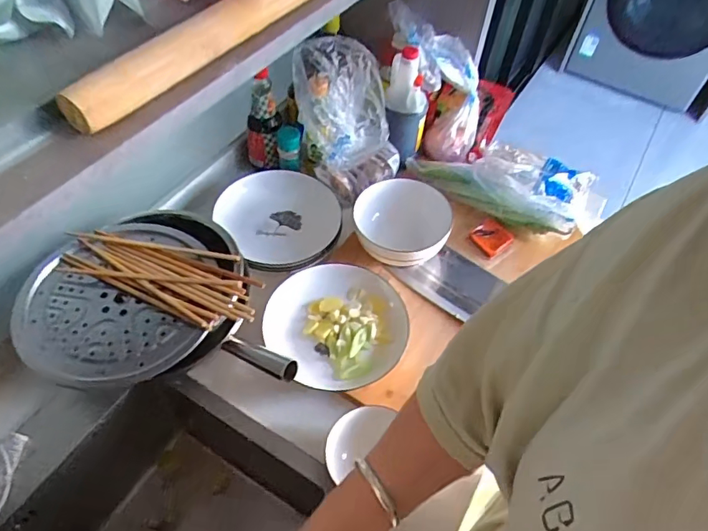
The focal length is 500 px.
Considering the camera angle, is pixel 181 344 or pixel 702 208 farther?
pixel 181 344

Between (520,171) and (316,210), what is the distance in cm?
38.6

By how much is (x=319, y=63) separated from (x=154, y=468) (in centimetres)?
71.7

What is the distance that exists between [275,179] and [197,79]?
527 mm

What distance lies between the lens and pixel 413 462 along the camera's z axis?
436mm

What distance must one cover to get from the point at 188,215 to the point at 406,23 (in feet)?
1.970

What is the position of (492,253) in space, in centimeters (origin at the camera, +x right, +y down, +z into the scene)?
(23.9, -2.0, 86.3)

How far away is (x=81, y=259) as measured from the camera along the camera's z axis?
0.678 metres

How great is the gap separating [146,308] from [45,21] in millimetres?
380

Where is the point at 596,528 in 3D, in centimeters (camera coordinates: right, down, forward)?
(12.7, 13.7, 26.0)

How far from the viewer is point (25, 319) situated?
2.034 feet

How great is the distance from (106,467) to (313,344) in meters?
0.405

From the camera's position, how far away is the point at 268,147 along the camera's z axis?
929mm

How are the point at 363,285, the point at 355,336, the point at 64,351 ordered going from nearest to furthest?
the point at 64,351 → the point at 355,336 → the point at 363,285

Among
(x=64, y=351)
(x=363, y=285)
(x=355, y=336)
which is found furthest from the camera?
(x=363, y=285)

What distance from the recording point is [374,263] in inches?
32.21

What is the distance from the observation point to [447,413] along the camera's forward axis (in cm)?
41.0

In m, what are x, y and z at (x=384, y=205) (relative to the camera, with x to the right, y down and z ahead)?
(0.049, -0.097, 0.815)

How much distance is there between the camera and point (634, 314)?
0.816 ft

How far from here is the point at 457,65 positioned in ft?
3.154

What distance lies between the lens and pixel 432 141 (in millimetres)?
1014

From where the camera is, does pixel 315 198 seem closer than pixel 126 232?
No
